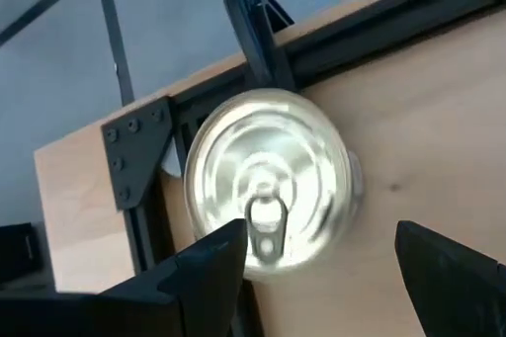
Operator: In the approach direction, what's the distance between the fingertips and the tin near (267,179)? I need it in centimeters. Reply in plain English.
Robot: In the gripper's forward direction, the gap from the tips to the tin near (267,179) measures 4.5 centimetres.
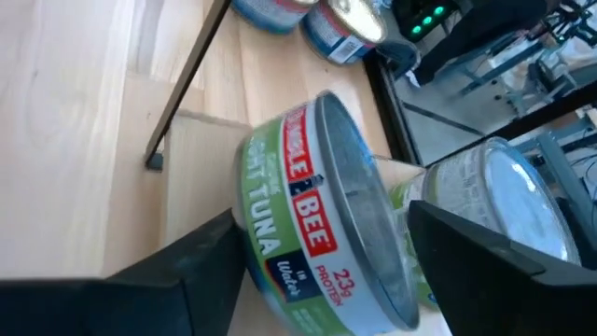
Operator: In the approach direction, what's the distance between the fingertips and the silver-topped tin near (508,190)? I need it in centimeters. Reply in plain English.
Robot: In the gripper's forward direction, the gap from the tips to the silver-topped tin near (508,190) measures 4.0 centimetres.
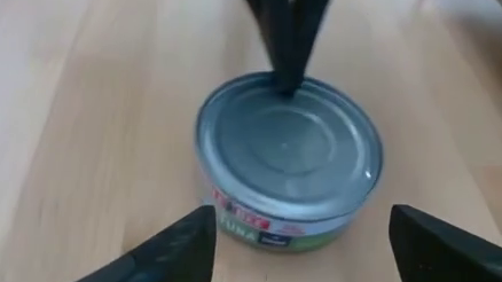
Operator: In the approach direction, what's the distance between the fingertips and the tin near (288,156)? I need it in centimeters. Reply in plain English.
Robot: In the gripper's forward direction, the gap from the tips to the tin near (288,156) measures 6.3 centimetres.
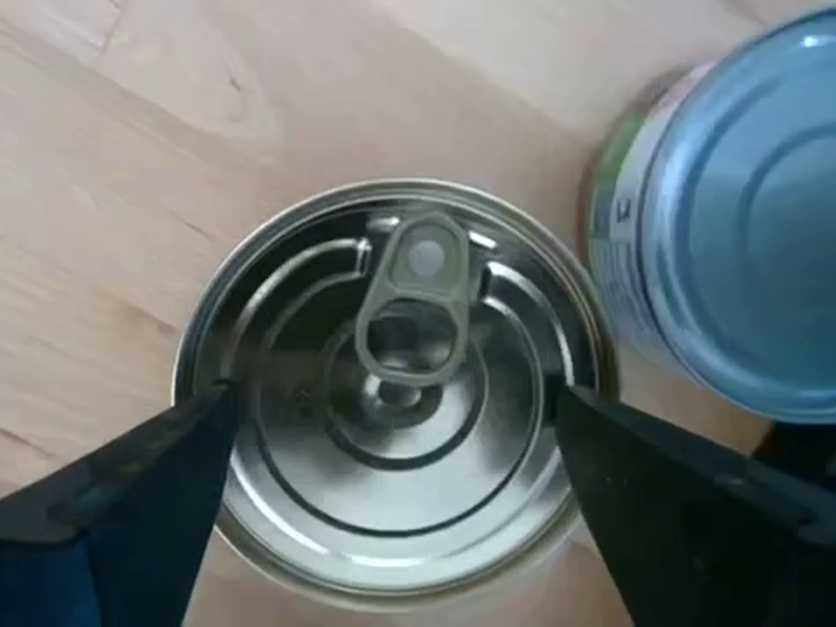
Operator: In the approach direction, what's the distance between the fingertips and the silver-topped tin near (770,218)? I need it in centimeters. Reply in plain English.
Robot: In the gripper's forward direction, the gap from the tips to the silver-topped tin near (770,218) measures 2.7 centimetres.
